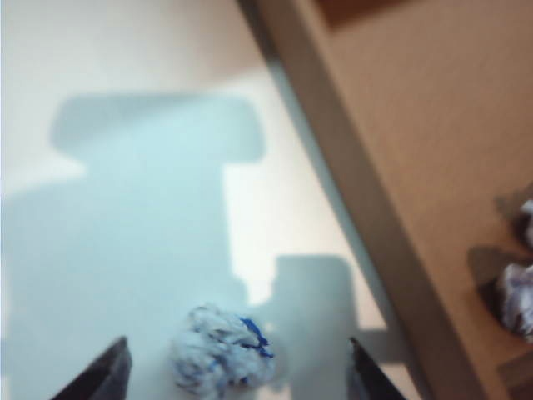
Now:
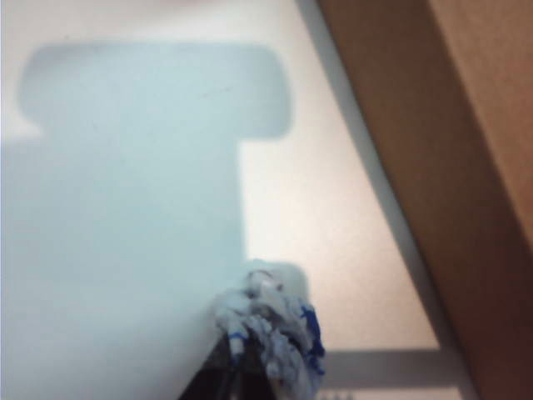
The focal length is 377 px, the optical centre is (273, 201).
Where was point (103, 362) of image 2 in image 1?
hidden
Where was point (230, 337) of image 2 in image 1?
on the gripper
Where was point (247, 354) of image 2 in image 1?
on the gripper
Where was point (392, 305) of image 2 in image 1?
[347, 295]
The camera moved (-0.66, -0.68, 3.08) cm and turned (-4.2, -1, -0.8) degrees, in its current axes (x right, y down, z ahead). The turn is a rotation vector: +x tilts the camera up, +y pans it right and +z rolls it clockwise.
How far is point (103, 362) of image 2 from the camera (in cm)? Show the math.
Match in image 1: hidden, so can't triangulate
Depth ≈ 12.4 cm
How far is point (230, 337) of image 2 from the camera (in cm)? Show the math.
Match in image 1: it moves with the camera, so can't triangulate
Depth ≈ 9.5 cm
